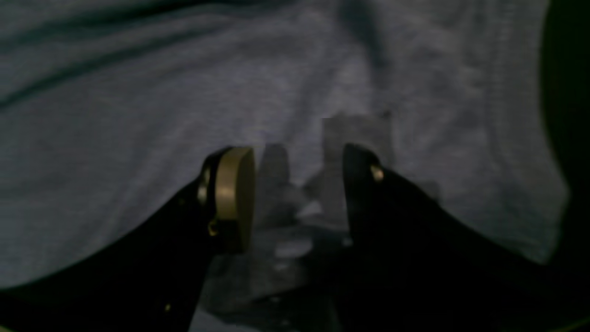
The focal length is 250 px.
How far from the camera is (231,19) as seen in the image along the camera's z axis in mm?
160

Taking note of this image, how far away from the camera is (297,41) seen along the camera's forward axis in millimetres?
156

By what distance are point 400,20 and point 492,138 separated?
0.291 feet

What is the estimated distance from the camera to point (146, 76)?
15.8cm

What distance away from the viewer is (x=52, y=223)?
0.152 metres

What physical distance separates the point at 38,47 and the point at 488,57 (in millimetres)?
283

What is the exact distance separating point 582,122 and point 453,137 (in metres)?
0.077

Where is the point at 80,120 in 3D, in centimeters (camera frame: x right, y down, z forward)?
(-13.5, -2.9, 15.7)

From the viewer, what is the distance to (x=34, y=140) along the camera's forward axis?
0.156 m

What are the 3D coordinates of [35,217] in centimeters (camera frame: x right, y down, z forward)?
(-16.0, 3.2, 15.2)

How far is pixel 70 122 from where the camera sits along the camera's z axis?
0.157 metres

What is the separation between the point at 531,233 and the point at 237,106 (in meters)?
0.184

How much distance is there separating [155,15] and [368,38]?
0.136 meters

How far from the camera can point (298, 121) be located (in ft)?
0.499

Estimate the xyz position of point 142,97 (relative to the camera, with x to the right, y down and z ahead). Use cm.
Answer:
(-9.6, -4.3, 15.7)

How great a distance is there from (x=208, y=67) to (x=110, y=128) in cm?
7.2

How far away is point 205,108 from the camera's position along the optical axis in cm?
15.5

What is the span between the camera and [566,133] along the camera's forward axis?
0.145 meters
